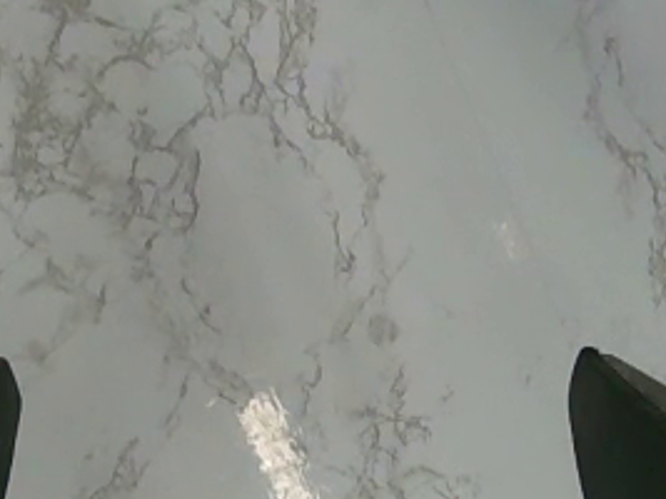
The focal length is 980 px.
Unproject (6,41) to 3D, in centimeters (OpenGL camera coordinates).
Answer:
(-12.4, 7.9, -36.7)

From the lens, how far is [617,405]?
127mm

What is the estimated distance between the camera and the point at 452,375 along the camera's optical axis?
0.400 metres

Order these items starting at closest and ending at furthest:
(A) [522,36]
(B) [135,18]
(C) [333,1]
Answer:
(B) [135,18], (C) [333,1], (A) [522,36]

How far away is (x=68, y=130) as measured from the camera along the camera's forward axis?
368mm

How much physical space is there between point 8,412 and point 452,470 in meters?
0.272

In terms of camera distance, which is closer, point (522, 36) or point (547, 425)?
point (547, 425)

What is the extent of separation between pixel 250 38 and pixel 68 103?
3.15 inches

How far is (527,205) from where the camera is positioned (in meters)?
0.429

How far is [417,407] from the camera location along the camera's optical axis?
392 mm

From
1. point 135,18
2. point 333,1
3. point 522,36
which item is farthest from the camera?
point 522,36

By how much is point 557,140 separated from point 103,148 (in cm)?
20.1

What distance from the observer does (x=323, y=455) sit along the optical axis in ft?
1.230

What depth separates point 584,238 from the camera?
435 mm

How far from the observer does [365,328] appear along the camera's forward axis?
15.41 inches

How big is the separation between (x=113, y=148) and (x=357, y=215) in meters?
0.101

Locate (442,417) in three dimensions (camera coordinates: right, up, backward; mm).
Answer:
(44, -68, -395)

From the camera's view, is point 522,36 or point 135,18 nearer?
point 135,18

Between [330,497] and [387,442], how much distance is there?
0.104ft

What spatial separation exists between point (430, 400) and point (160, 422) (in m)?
0.109

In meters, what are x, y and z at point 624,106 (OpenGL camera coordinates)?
(0.135, 0.066, -0.458)

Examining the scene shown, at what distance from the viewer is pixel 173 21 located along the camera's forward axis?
391 millimetres
